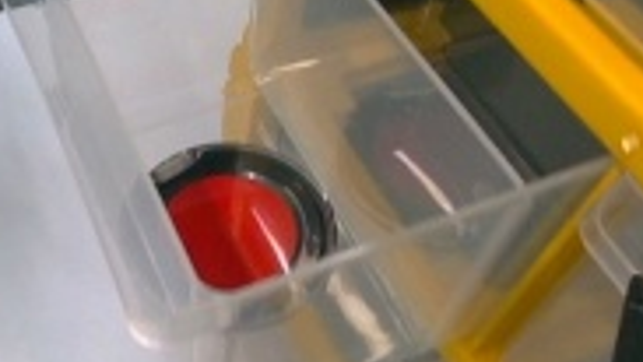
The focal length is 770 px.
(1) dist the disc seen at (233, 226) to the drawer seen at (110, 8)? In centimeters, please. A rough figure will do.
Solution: Roughly 7 centimeters
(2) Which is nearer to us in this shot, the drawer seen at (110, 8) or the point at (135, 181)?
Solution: The point at (135, 181)
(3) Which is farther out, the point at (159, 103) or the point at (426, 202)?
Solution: The point at (159, 103)
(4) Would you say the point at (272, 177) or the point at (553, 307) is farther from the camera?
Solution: The point at (272, 177)
